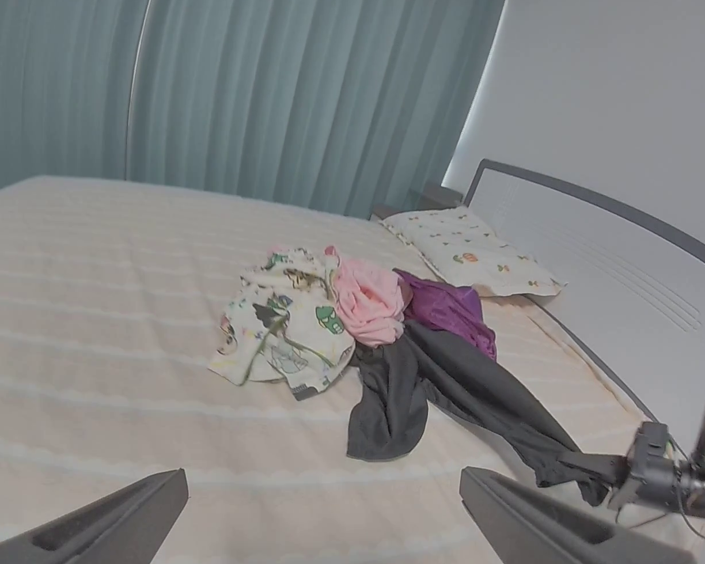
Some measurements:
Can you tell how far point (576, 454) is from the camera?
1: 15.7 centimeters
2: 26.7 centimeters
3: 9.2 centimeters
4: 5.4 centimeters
2: 26.7 centimeters
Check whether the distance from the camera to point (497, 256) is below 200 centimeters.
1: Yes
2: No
1: Yes
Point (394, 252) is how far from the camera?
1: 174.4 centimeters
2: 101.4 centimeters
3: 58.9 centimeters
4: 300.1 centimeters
2: 101.4 centimeters
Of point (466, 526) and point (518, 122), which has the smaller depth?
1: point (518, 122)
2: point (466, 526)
2: point (466, 526)
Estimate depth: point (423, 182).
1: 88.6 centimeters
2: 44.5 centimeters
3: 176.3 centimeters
3: 176.3 centimeters
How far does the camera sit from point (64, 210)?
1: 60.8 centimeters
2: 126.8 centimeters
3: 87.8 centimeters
1: 60.8 centimeters
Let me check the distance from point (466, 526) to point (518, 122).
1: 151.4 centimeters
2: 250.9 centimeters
1: 151.4 centimeters
